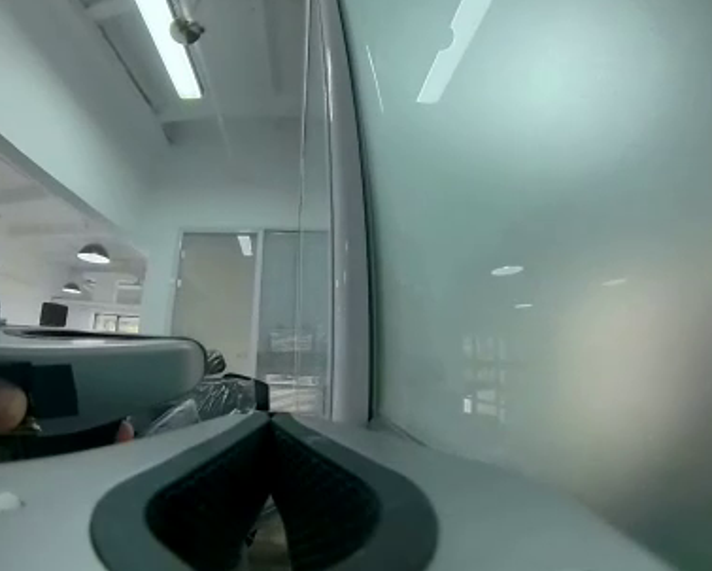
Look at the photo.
The scene depth at the spot at [244, 384] is 1.5 meters.
From the look of it, the spot at [240, 23] is 1.7 meters from the camera.
A string stretched from the spot at [265, 144] to the spot at [129, 106] would measure 1.6 meters.
